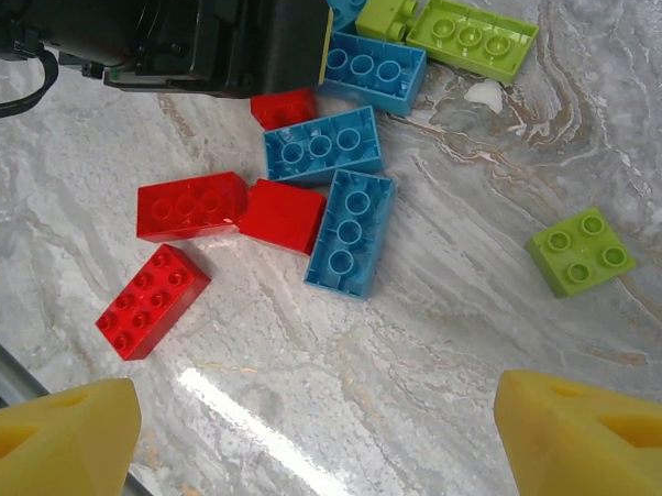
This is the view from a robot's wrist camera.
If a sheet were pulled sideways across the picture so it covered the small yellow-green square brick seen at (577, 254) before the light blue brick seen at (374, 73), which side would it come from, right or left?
Right.
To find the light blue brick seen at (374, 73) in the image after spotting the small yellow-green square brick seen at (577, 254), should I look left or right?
Left.
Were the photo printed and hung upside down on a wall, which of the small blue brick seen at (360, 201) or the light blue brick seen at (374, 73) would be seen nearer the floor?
The light blue brick.
